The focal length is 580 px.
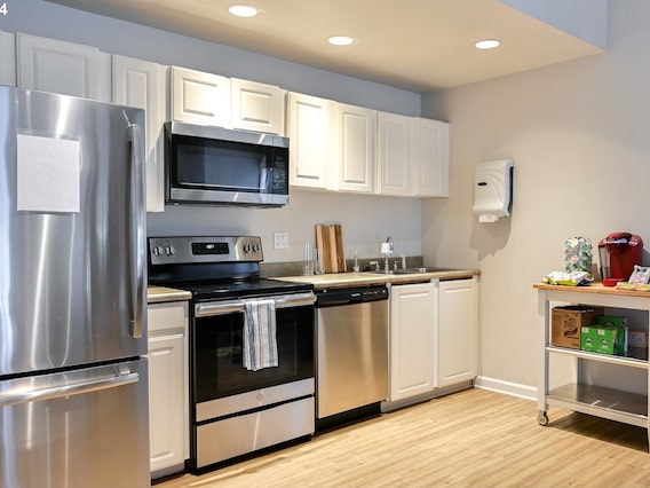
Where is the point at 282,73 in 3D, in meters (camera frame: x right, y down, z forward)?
(-0.29, -1.14, 3.91)

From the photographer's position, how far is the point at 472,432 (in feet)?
11.5

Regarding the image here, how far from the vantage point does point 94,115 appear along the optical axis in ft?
7.22

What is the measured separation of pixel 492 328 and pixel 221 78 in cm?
268

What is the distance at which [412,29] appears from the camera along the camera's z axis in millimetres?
3287

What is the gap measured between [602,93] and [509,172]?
787 millimetres

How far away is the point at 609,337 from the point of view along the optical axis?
3357 mm

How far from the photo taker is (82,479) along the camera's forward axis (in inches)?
87.5

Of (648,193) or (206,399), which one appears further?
(648,193)

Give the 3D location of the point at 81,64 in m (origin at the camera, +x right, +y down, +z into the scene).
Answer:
(-1.14, -0.84, 2.73)

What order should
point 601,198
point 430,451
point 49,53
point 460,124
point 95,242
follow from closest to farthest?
point 95,242, point 49,53, point 430,451, point 601,198, point 460,124

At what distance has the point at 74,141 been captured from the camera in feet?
7.06

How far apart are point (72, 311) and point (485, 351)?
3205mm

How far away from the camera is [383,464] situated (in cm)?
303

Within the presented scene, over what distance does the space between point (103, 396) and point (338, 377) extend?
1.59m

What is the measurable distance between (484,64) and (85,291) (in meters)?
3.04

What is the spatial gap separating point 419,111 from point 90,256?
3363mm

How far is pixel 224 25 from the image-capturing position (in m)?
3.23

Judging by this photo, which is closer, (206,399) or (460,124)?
(206,399)

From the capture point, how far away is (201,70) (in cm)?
352

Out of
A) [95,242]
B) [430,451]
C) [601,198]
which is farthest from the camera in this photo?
[601,198]

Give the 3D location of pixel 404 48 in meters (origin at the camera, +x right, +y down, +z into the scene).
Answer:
(0.50, -1.22, 3.65)

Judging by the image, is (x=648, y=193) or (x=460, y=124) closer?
(x=648, y=193)
